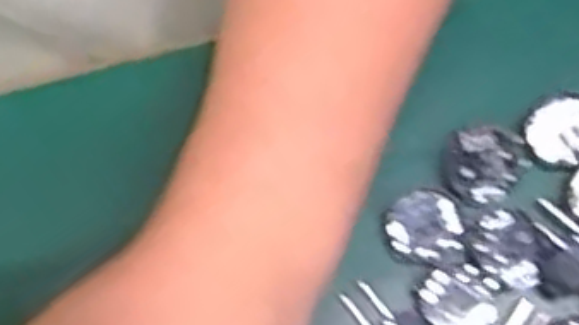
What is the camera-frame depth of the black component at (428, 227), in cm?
37.7
